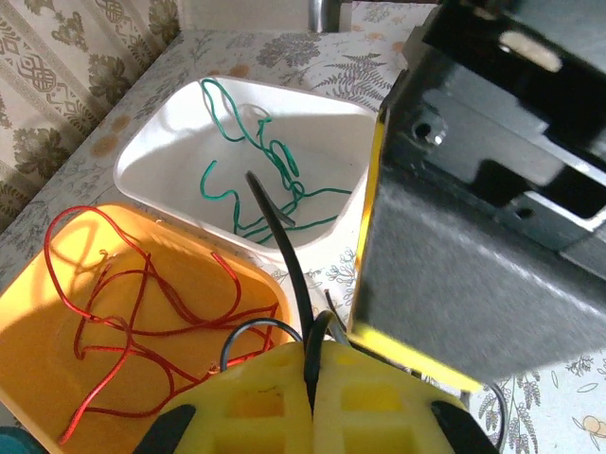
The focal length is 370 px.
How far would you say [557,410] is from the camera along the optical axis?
0.777 feet

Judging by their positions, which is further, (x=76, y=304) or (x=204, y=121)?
(x=204, y=121)

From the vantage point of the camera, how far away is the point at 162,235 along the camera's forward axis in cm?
32.4

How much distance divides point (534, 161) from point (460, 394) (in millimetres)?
239

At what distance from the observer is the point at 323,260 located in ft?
1.007

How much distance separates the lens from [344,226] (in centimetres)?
28.8

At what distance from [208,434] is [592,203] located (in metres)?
0.075

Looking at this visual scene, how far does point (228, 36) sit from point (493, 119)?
577 millimetres

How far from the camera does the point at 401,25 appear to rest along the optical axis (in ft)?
1.556

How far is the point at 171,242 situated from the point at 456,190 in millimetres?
296

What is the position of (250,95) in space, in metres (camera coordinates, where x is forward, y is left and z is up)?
(0.384, 0.058, 0.139)

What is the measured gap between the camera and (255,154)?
1.342ft

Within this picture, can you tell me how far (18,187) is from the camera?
0.455 metres

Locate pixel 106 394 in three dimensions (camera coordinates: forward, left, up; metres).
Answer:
(0.303, 0.166, -0.139)

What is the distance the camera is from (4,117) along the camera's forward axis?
0.424m

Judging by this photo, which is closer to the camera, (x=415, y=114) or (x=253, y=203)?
(x=415, y=114)

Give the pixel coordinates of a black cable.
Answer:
(283, 248)
